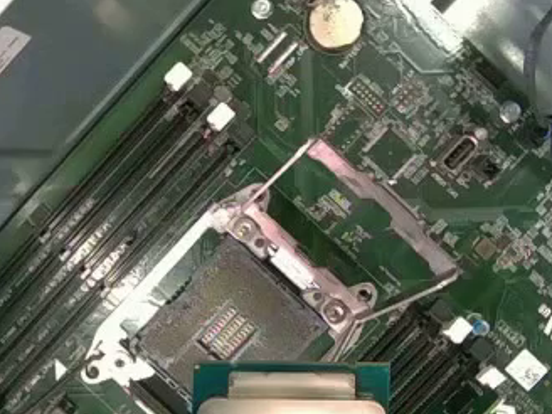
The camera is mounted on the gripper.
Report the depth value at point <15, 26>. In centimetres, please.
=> 13.6cm.
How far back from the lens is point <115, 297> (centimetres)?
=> 25.6cm.
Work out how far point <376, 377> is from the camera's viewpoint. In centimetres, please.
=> 15.2cm.
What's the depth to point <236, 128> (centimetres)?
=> 25.1cm.
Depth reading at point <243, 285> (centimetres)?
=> 25.4cm.
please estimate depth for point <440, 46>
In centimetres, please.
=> 25.3cm.
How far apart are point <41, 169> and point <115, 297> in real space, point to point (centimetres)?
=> 5.6cm.
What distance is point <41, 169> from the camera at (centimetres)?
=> 24.2cm.
